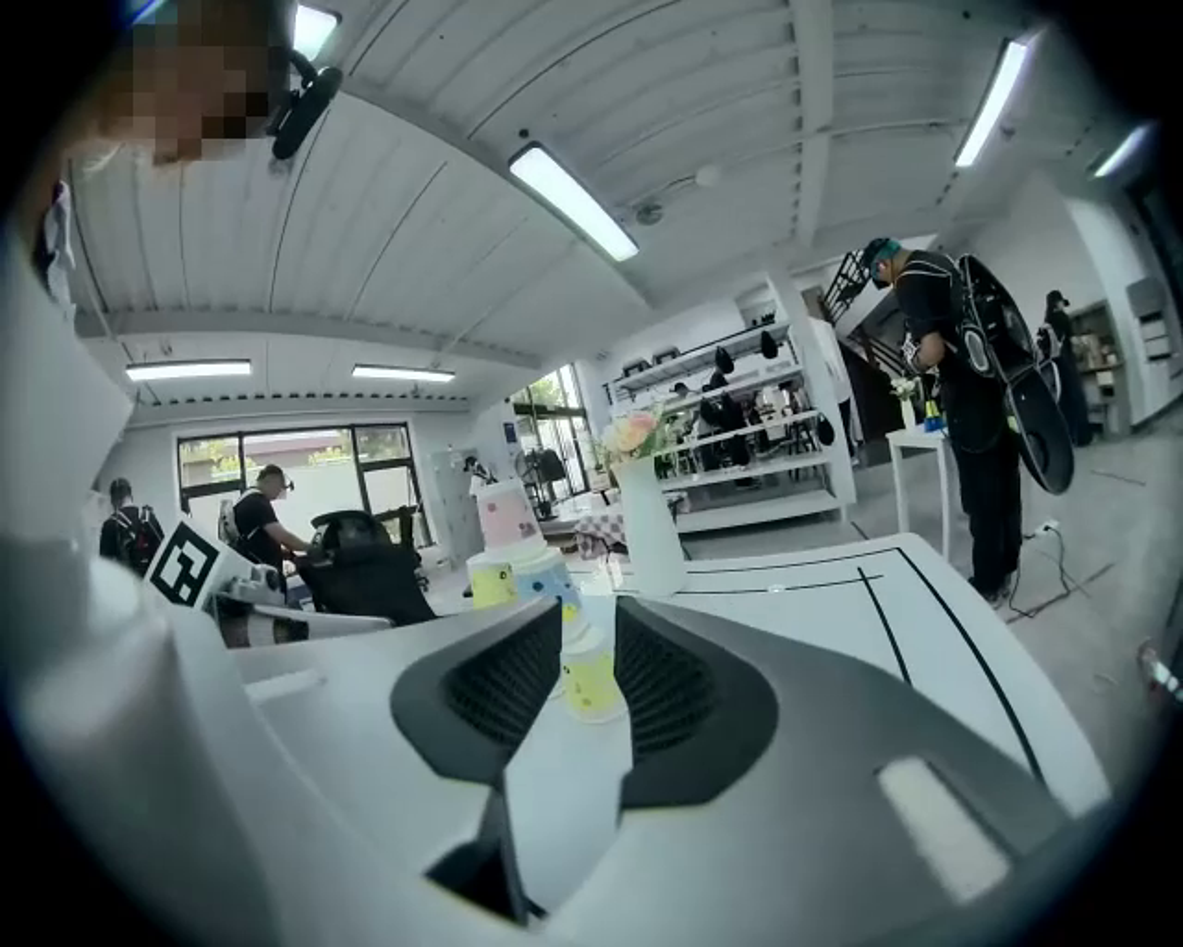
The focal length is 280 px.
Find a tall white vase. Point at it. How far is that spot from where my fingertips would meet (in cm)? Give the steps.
Where the fingertips would meet: pixel (575, 592), depth ~ 10.7 cm
Tall white vase: pixel (655, 548), depth ~ 44.8 cm
Forward = object depth - fingertip depth = 44.8 - 10.7 = 34.1 cm
Right of the fingertips ~ 11.1 cm
Down from the fingertips ~ 9.4 cm
Distance = sqrt(forward**2 + right**2 + down**2) = sqrt(34.1**2 + 11.1**2 + 9.4**2) = 37.1 cm
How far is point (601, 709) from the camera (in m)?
0.219
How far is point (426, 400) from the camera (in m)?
4.419
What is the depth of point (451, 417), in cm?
489.4
